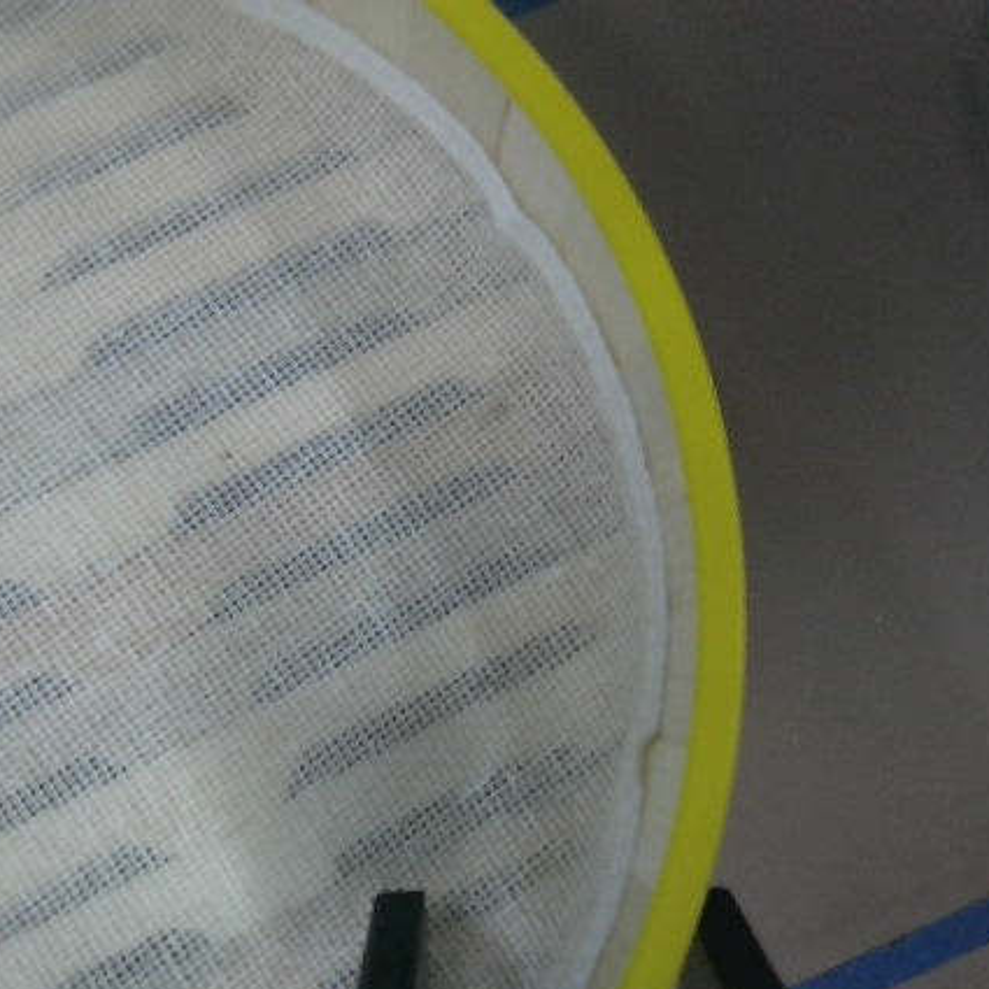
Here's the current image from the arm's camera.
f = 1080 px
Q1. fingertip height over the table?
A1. 8.3cm

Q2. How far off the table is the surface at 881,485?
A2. 0.0cm

